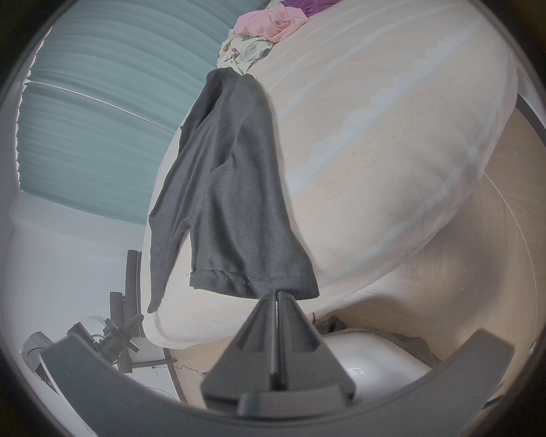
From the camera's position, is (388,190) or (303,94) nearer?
(388,190)

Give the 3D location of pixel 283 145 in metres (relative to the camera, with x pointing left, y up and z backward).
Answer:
(-0.009, 0.060, -0.114)

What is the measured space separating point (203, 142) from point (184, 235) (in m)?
0.184

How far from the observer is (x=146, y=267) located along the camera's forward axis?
0.495m

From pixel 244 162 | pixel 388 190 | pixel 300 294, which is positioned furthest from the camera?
pixel 244 162

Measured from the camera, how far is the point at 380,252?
8.8 centimetres

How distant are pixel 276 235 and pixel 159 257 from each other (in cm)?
37.3

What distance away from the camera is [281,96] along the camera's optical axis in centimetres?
13.6

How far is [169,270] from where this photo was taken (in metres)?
0.225

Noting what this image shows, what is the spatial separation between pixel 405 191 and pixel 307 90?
0.124 meters

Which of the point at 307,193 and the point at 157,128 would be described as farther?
the point at 157,128

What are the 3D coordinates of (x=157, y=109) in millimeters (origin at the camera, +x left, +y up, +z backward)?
(1139, 1086, -1015)

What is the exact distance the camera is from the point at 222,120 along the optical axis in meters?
0.193

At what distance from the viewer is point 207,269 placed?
0.114 meters

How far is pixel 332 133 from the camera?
0.286 ft

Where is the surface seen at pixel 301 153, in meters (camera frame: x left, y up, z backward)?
(-0.021, 0.047, -0.101)

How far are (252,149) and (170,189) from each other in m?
0.363

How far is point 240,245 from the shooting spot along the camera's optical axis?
0.113 m

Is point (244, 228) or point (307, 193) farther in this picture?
point (244, 228)

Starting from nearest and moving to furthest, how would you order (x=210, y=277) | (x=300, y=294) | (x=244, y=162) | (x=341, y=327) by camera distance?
(x=300, y=294) → (x=210, y=277) → (x=244, y=162) → (x=341, y=327)

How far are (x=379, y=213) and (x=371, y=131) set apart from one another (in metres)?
0.050

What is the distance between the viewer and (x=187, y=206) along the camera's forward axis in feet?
0.695

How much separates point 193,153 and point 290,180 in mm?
278
